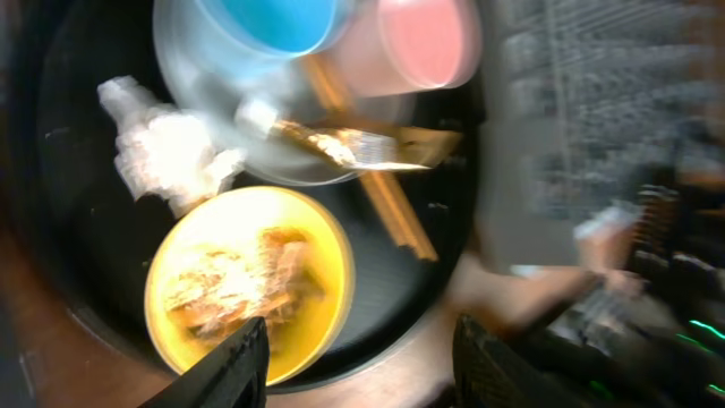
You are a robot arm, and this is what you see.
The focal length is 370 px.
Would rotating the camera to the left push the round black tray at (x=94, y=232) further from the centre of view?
No
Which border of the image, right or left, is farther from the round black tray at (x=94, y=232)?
Right
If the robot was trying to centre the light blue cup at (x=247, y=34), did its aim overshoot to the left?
No
